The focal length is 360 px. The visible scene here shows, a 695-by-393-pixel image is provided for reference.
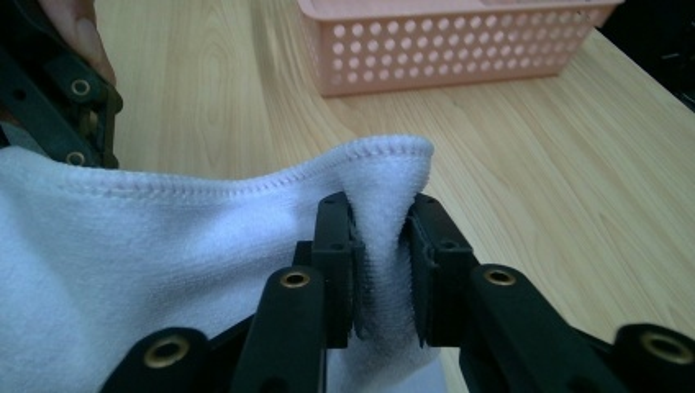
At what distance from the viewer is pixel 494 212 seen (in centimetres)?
27.6

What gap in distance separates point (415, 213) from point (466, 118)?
27.5 cm

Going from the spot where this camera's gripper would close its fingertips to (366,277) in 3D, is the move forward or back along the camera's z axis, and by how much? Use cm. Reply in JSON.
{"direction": "back", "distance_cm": 2.5}

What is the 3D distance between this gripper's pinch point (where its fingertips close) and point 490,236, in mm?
180

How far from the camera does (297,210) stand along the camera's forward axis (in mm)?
111

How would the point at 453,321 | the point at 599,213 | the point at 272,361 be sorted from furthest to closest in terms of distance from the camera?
the point at 599,213 > the point at 453,321 > the point at 272,361

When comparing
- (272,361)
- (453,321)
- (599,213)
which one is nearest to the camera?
(272,361)

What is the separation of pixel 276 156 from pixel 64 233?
0.210 metres

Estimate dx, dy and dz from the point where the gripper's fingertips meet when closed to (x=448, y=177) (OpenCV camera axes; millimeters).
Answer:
(74, -22, 180)

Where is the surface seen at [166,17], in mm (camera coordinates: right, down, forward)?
(-202, -201, 396)

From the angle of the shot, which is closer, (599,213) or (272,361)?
(272,361)

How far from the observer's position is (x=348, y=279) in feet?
0.238

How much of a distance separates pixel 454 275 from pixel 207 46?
384mm

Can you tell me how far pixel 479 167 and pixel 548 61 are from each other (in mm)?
157

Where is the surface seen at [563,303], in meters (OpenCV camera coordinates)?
(0.144, 0.072, 0.235)

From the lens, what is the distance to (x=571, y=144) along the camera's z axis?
1.069 feet

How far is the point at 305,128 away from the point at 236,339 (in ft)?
0.873

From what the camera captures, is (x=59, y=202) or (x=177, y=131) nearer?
(x=59, y=202)

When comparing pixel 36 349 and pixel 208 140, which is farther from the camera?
pixel 208 140

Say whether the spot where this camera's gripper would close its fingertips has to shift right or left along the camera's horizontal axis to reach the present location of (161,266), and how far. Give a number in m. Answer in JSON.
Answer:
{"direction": "left", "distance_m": 0.058}

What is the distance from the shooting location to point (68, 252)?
88 millimetres

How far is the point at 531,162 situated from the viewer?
12.15 inches

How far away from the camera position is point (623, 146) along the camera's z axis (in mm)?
330

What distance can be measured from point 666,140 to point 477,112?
0.182 meters

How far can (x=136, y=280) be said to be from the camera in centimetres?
9.2

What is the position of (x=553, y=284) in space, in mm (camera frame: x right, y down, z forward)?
(142, 60, 243)

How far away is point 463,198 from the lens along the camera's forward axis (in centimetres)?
28.1
